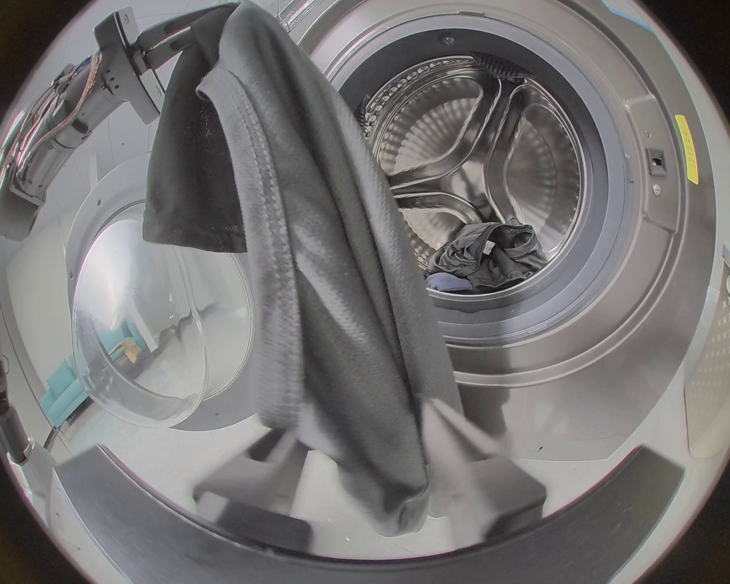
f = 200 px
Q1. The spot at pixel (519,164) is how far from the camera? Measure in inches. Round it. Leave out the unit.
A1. 11

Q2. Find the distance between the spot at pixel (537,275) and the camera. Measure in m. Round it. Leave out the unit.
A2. 0.19

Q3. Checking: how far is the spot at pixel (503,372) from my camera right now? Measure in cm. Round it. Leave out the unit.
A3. 20

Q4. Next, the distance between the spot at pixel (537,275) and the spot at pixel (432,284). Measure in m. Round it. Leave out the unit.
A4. 0.15

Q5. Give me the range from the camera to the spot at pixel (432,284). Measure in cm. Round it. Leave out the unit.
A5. 31

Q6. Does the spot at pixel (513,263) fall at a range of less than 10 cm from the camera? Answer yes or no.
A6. no

